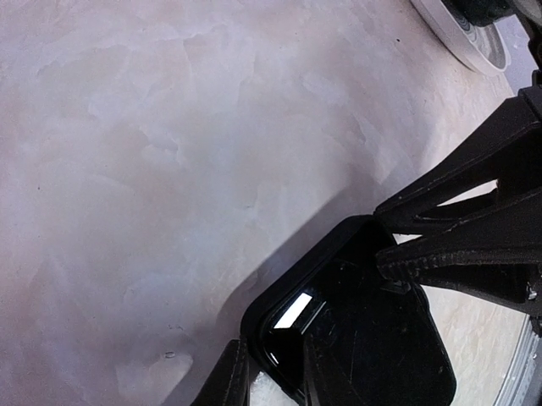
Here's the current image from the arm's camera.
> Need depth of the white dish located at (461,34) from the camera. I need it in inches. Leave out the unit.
6.9
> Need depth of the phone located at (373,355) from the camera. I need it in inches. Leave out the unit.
4.3
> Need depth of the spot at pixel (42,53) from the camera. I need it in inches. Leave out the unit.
3.0
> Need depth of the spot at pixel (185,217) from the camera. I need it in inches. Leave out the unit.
3.8
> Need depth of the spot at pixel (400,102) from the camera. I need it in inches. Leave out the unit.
6.1
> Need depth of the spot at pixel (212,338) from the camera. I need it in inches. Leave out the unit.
3.7
